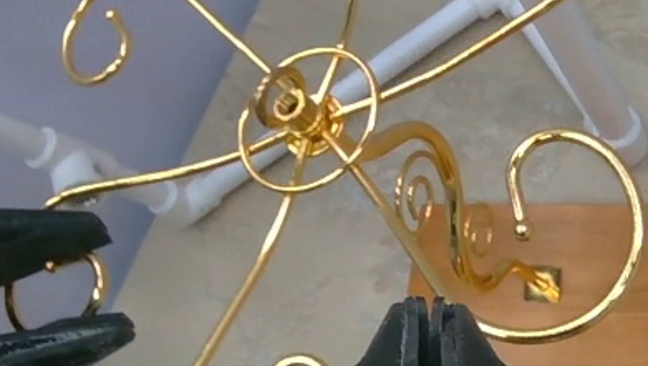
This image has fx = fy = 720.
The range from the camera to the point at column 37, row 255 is 24.6 centimetres.
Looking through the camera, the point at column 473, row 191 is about 56.9 centimetres away.
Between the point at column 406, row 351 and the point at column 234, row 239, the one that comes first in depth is the point at column 406, row 351.
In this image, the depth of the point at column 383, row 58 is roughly 62.9 centimetres.
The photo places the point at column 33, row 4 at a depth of 65.0 centimetres.
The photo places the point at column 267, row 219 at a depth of 67.4 centimetres.
